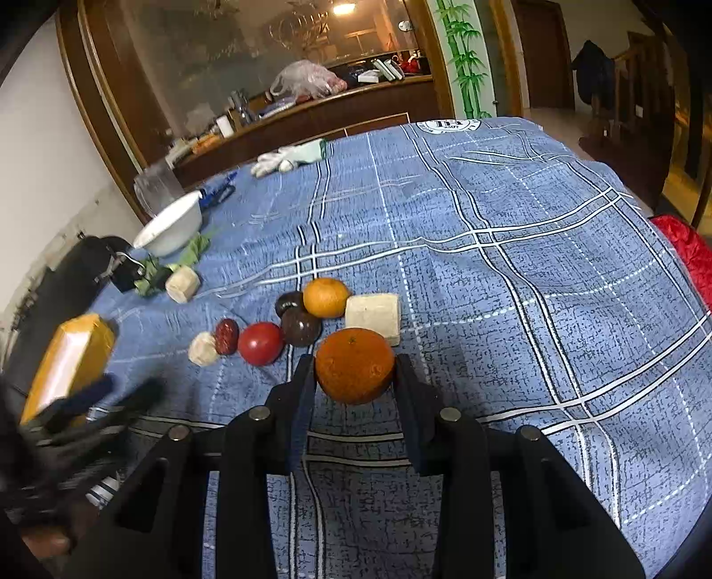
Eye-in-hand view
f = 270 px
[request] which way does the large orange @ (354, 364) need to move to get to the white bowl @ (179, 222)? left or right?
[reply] left
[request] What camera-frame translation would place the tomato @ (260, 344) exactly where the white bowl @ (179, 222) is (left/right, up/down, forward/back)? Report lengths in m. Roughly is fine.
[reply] left by 0.20 m, up by 0.14 m, forward by 0.18 m
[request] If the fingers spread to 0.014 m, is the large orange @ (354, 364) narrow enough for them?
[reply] nope
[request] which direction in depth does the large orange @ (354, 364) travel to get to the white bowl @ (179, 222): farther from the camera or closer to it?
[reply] farther
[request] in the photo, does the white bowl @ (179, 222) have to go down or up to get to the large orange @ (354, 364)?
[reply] down
